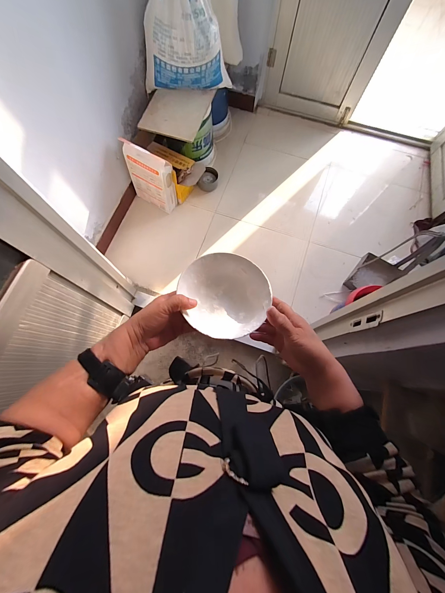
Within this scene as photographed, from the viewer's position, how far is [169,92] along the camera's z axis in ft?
4.242

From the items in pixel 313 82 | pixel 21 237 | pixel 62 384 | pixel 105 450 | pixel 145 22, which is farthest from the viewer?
pixel 313 82

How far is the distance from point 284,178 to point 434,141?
0.994 m

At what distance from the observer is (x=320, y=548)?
0.537 feet

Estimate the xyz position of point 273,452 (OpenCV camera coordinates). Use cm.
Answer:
(4.4, 13.6, 21.1)

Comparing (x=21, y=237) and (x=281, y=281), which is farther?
(x=281, y=281)

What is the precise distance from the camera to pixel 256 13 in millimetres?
1317

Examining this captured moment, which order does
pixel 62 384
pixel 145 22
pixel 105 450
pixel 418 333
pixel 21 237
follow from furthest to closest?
pixel 145 22 → pixel 21 237 → pixel 418 333 → pixel 62 384 → pixel 105 450

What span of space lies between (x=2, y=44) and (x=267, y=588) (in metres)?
1.276

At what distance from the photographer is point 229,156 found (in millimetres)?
1727

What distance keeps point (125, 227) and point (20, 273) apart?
102.7cm

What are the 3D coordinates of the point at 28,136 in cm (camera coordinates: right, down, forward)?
(-69.9, -57.6, 87.2)

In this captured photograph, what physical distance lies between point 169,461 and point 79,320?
33.90 inches

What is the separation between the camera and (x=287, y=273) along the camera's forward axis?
1.455 m

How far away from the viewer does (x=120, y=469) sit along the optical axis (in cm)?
18.2

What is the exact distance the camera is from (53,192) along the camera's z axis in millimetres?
1028

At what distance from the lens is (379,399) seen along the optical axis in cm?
70.6

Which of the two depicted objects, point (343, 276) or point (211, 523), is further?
point (343, 276)

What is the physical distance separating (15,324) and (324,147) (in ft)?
6.489

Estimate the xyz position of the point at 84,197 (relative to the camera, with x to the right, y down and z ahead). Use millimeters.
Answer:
(-695, -502, 1224)

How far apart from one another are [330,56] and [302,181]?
0.681 m

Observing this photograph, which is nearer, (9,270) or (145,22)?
(9,270)

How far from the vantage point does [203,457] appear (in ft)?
0.672
